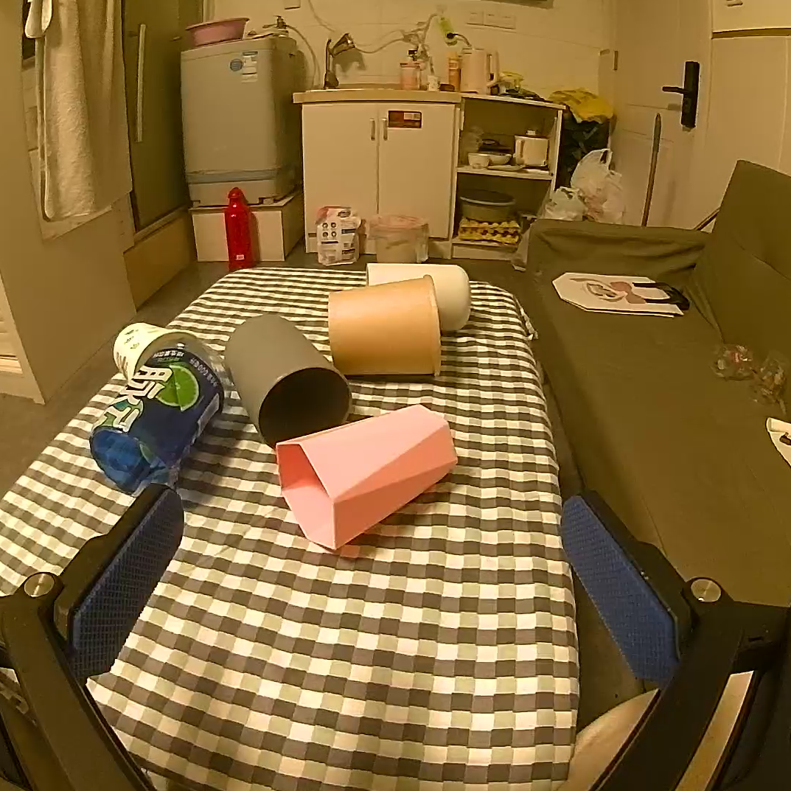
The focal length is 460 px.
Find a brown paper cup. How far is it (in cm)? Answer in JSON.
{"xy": [384, 330], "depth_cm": 36.1}
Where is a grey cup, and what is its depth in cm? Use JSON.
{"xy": [294, 393], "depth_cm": 34.6}
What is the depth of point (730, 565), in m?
0.406
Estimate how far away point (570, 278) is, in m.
1.126
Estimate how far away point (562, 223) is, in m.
1.154
